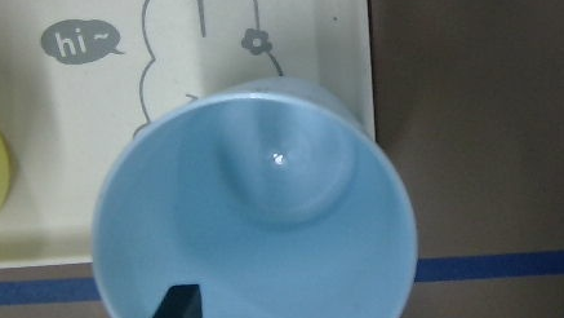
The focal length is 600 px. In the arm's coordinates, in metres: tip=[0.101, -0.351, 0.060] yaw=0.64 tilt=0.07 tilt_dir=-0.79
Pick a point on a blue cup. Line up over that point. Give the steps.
Blue cup: pixel (256, 194)
Going straight down, the gripper lands at: (390, 295)
Offset right in the image ≈ -0.043 m
Offset up in the image ≈ 0.009 m
Image right, in the arm's axes = (cos(yaw), sin(yaw)) = (cos(0.64), sin(0.64)) = (0.802, 0.597)
Image up, in the arm's axes = (-sin(yaw), cos(yaw)) = (-0.597, 0.802)
Move = offset right · image right + offset up · image up = -0.043 · (0.802, 0.597) + 0.009 · (-0.597, 0.802) = (-0.040, -0.018) m
New position = tip + move = (0.101, -0.351) + (-0.040, -0.018) = (0.061, -0.369) m
Distance to move = √((-0.040)² + (-0.018)²) = 0.044 m
Already lined up (within 0.02 m)? 0.044 ≥ 0.02, so no
